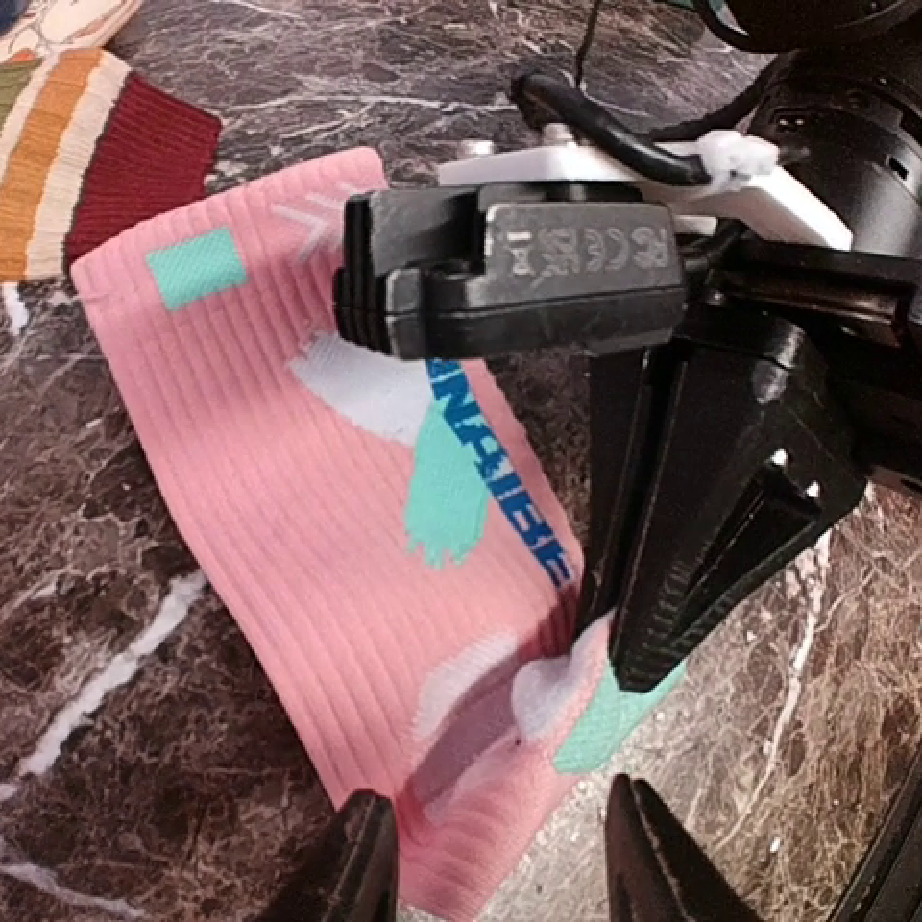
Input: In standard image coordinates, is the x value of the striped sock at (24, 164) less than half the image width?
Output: Yes.
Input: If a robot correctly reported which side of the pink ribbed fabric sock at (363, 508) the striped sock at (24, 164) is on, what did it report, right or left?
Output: Left.
